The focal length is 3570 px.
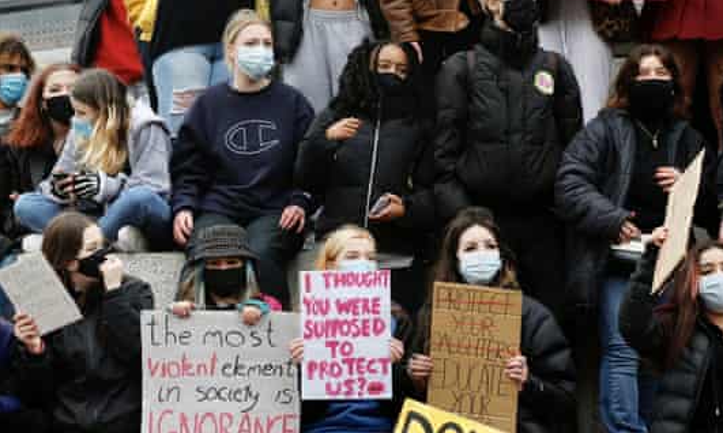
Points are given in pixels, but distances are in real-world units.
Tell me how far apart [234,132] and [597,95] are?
175 centimetres

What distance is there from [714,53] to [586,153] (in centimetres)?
128

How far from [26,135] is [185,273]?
6.39 ft

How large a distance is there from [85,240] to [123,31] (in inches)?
122

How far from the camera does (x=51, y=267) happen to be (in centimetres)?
1578

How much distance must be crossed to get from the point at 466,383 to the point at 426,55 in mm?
2608

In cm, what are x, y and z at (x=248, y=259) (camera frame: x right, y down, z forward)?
(-51, 19, 1606)

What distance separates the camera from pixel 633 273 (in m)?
15.4

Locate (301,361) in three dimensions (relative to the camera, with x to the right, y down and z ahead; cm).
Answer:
(-26, 64, 1574)

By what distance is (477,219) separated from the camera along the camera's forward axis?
15.5 metres

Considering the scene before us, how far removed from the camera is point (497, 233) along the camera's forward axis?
50.9 feet

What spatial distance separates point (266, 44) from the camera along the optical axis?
16.8 meters

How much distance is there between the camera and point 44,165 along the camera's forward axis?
1773 centimetres

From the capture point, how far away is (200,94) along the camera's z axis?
1723cm

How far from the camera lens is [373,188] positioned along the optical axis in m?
16.5

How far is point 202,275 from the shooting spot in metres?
16.0

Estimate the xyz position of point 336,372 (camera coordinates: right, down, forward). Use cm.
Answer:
(-11, 68, 1551)

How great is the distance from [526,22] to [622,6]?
1087 mm
